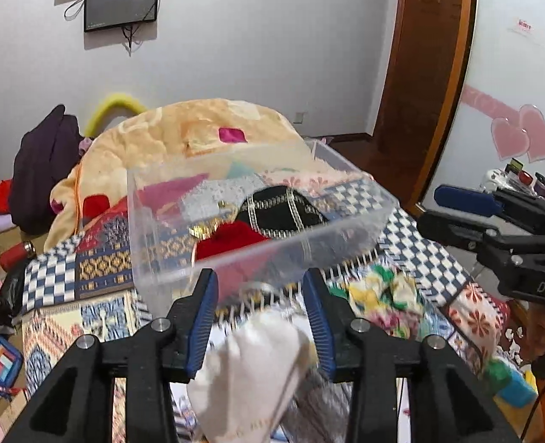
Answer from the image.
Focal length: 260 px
Compare the surface at (250, 389) with the surface at (430, 312): which one is closer to the camera? surface at (250, 389)
What's the distance to the surface at (204, 159) from the camera position? (Unit: cm) Just the number. 29.9
For this image, determine the depth of the surface at (296, 88). (Unit: cm) Just the number. 173.4
